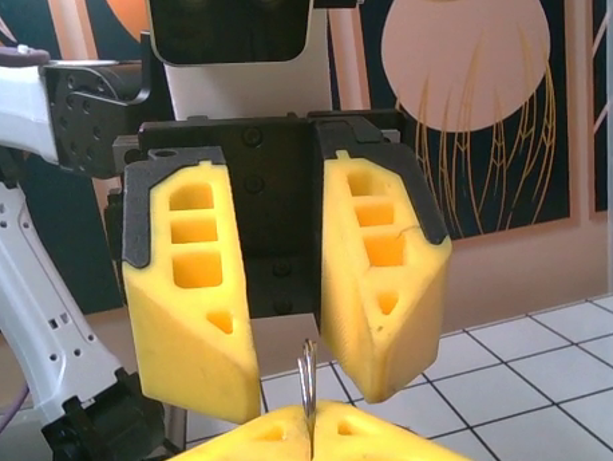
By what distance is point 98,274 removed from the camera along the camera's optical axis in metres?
0.723

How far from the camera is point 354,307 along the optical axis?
0.383ft

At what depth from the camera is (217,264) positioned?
0.381 ft

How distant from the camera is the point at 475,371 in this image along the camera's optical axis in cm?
65.2

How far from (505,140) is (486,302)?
0.254 metres

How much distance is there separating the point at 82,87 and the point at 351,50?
0.521 m

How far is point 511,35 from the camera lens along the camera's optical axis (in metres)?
0.773

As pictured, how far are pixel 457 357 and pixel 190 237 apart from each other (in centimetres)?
63.4

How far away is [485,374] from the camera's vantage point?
2.106 feet

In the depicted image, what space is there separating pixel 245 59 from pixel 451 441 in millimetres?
492

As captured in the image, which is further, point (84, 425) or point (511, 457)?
point (511, 457)

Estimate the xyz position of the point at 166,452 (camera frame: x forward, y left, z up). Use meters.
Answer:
(0.482, 0.129, -0.205)

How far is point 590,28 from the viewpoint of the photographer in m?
0.790

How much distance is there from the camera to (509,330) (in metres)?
0.742

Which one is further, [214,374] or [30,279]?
[30,279]

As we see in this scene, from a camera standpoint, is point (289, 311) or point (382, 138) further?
point (289, 311)

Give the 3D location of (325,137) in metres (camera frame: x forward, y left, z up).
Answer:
(0.153, -0.006, 0.027)

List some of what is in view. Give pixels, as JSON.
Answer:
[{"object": "keyring", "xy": [307, 391]}]
